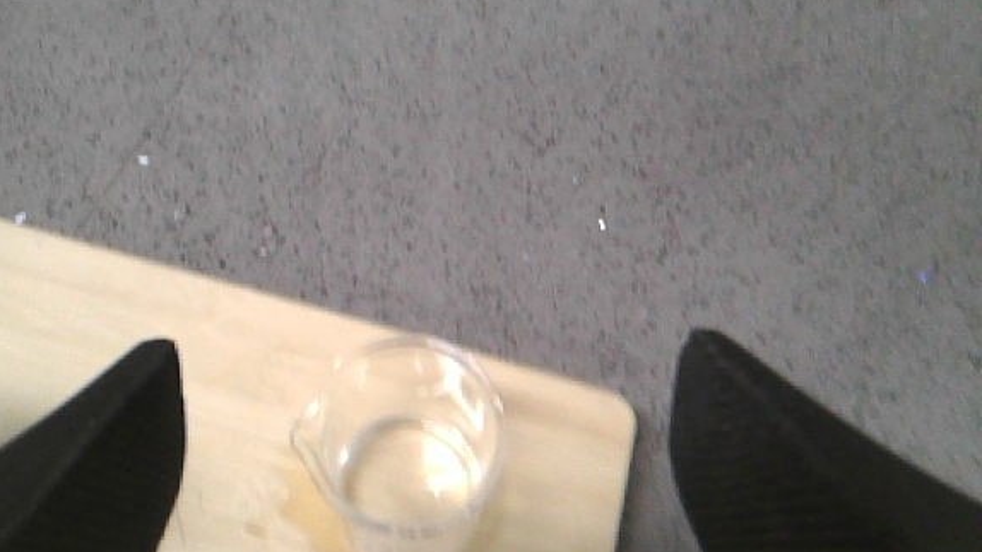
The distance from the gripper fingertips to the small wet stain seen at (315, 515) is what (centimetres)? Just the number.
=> 14.8
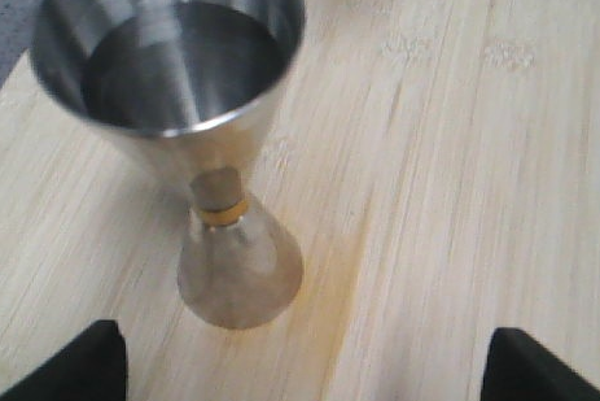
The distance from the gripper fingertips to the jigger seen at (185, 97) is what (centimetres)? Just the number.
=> 5.8
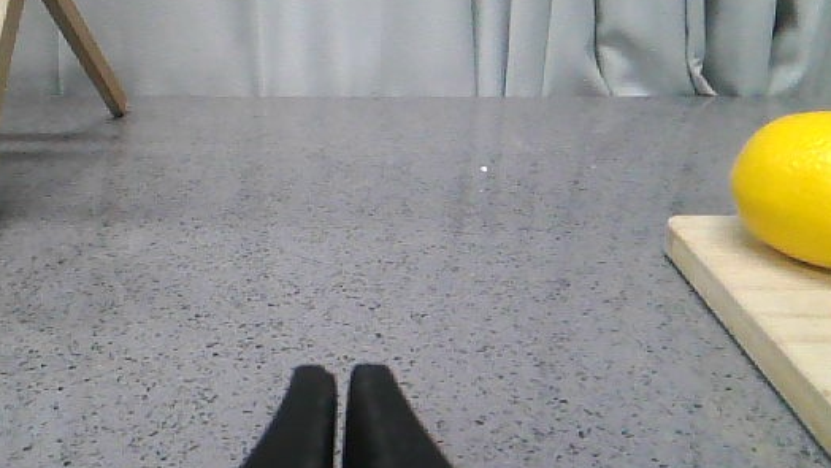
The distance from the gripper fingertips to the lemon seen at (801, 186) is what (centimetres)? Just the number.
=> 27.0
